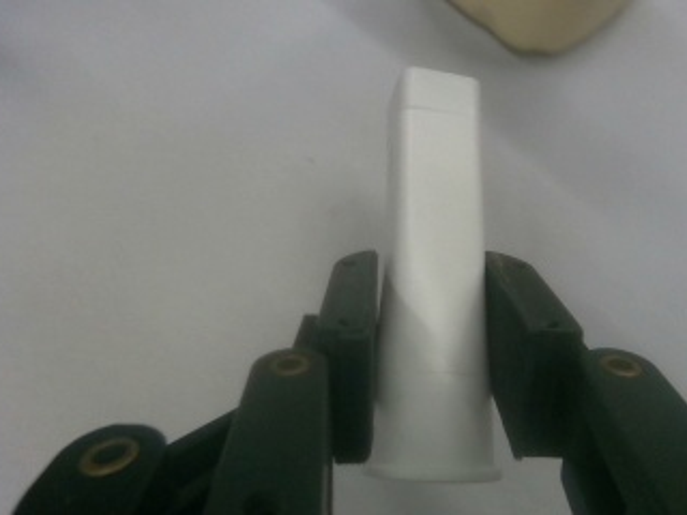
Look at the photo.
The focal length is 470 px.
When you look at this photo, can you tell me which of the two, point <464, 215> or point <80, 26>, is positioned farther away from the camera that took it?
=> point <80, 26>
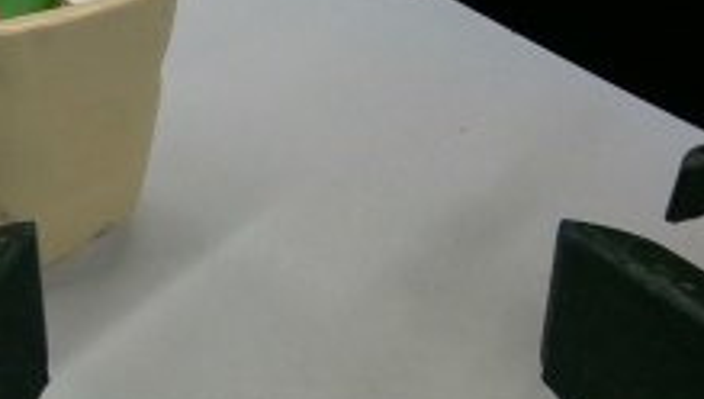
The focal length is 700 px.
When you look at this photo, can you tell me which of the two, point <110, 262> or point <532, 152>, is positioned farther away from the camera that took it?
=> point <532, 152>
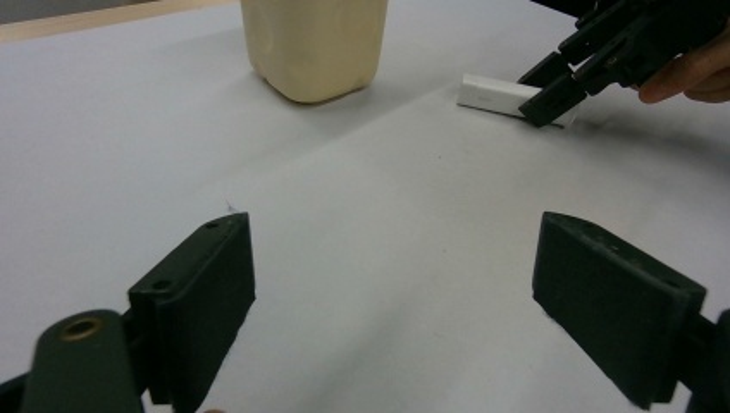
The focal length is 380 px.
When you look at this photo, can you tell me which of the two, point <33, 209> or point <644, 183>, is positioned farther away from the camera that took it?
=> point <644, 183>
